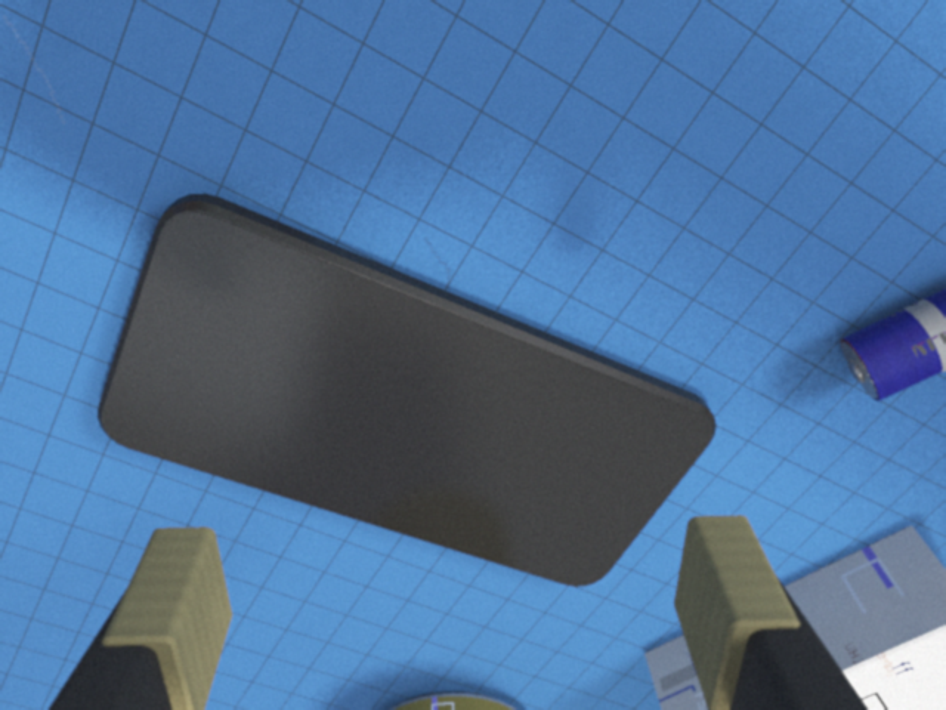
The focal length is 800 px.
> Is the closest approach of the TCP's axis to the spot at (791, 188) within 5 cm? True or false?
False
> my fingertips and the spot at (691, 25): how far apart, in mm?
Roughly 122 mm
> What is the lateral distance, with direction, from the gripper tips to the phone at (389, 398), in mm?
Left by 16 mm
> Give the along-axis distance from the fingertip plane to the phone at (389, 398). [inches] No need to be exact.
Roughly 3 in
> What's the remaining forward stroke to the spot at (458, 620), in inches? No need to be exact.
Roughly 4 in
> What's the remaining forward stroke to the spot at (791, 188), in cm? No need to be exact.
Roughly 9 cm
